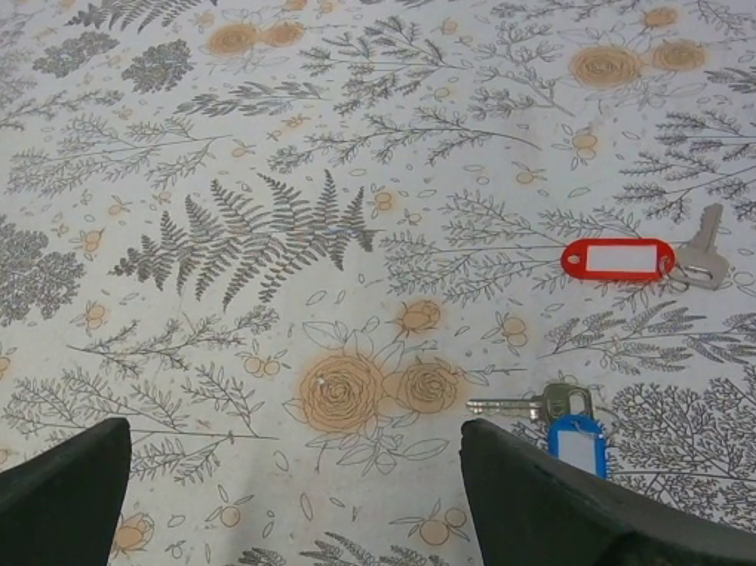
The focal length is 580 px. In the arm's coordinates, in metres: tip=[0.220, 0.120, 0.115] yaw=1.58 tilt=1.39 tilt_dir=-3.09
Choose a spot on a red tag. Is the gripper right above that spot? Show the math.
Red tag: at (620, 258)
Going straight down, the gripper lands at: (353, 534)
Error right in the image ≈ 0.136 m
Error up in the image ≈ 0.125 m
Image right, in the arm's axes = (cos(yaw), sin(yaw)) = (cos(1.58), sin(1.58)) = (-0.009, 1.000)
Image up, in the arm's axes = (-sin(yaw), cos(yaw)) = (-1.000, -0.009)
Move = error right × image right + error up × image up = 0.136 × (-0.009, 1.000) + 0.125 × (-1.000, -0.009) = (-0.126, 0.135) m
Goal = tip + move = (0.220, 0.120) + (-0.126, 0.135) = (0.094, 0.255) m
Distance to move = √((-0.126)² + 0.135²) = 0.185 m
Lined up (within 0.02 m)? 0.185 ≥ 0.02, so no
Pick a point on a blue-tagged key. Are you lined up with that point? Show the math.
Blue-tagged key: at (577, 437)
Going straight down, the gripper lands at: (353, 534)
Error right in the image ≈ 0.096 m
Error up in the image ≈ 0.035 m
Image right, in the arm's axes = (cos(yaw), sin(yaw)) = (cos(1.58), sin(1.58)) = (-0.009, 1.000)
Image up, in the arm's axes = (-sin(yaw), cos(yaw)) = (-1.000, -0.009)
Move = error right × image right + error up × image up = 0.096 × (-0.009, 1.000) + 0.035 × (-1.000, -0.009) = (-0.036, 0.096) m
Goal = tip + move = (0.220, 0.120) + (-0.036, 0.096) = (0.184, 0.216) m
Distance to move = √((-0.036)² + 0.096²) = 0.103 m
Lined up (within 0.02 m)? 0.103 ≥ 0.02, so no
